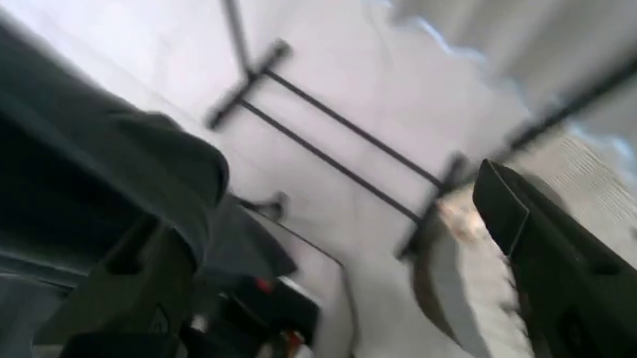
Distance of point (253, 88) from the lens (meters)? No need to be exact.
approximately 1.15 meters

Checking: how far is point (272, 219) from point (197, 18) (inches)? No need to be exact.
approximately 31 inches

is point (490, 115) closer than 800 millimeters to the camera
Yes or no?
no

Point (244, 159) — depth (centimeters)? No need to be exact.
approximately 108 centimeters

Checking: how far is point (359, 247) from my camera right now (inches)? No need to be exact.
approximately 40 inches

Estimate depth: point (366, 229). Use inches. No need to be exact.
approximately 41 inches

